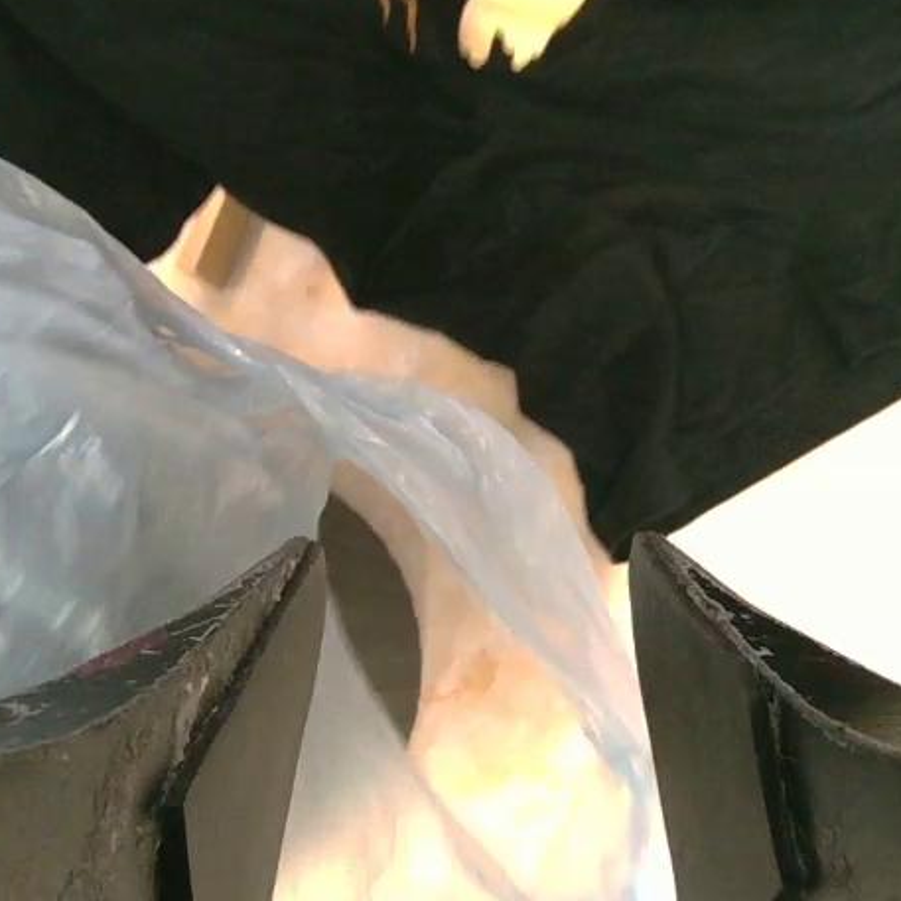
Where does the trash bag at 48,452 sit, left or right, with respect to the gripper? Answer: Left.
